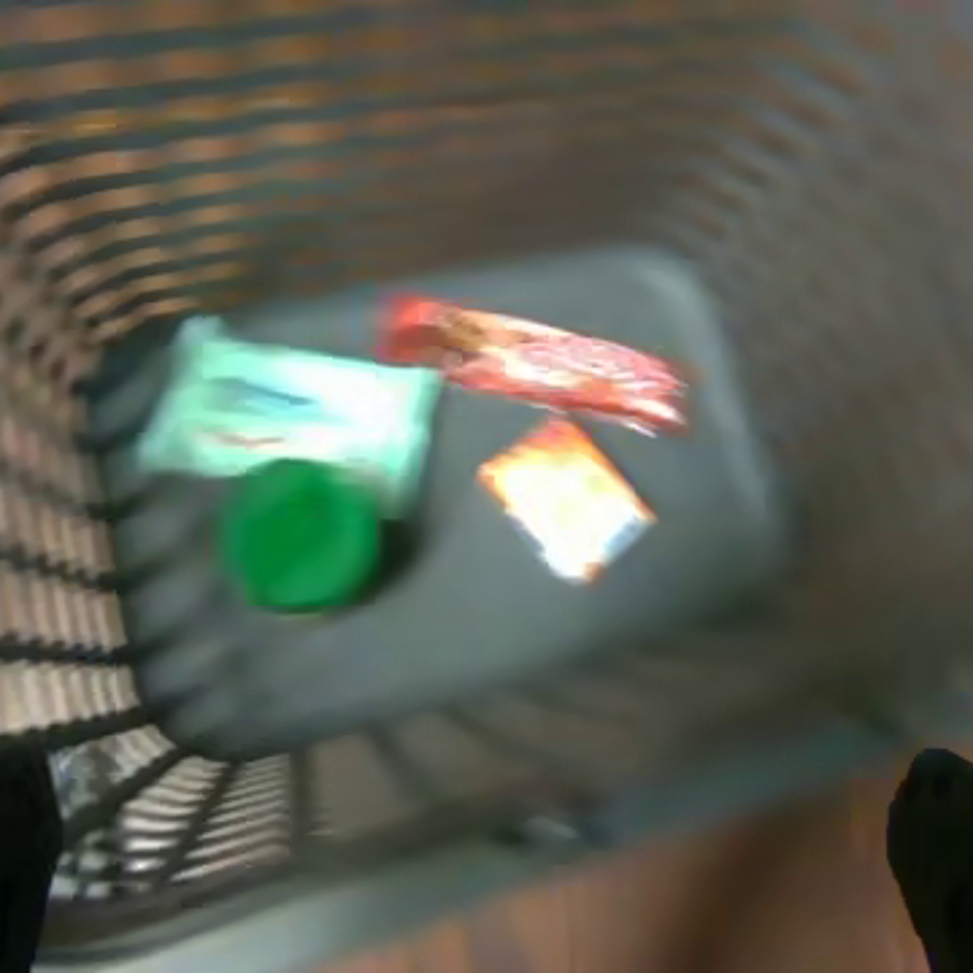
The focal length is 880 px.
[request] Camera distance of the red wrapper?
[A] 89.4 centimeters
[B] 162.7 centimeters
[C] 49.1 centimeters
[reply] C
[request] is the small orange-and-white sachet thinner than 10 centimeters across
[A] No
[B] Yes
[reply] B
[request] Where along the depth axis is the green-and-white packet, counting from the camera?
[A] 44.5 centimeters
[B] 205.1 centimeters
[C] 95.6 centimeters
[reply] A
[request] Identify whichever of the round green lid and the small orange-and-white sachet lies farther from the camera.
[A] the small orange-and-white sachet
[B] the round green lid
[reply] A
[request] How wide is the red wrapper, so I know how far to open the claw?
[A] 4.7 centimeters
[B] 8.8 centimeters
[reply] A
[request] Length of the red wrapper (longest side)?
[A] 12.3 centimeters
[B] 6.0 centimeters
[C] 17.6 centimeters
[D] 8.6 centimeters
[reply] C
